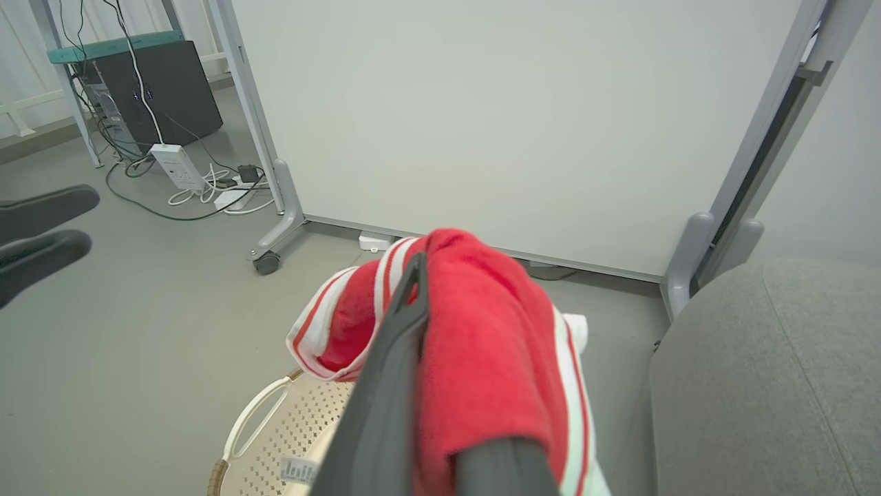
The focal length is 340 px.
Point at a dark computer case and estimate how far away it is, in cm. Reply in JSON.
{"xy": [179, 95], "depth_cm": 161.9}
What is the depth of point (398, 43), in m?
0.603
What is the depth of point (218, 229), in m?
1.055
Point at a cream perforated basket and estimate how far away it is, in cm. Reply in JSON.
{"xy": [294, 429], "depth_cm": 47.9}
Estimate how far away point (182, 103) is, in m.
1.645
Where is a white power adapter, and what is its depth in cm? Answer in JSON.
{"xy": [169, 153], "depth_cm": 104.8}
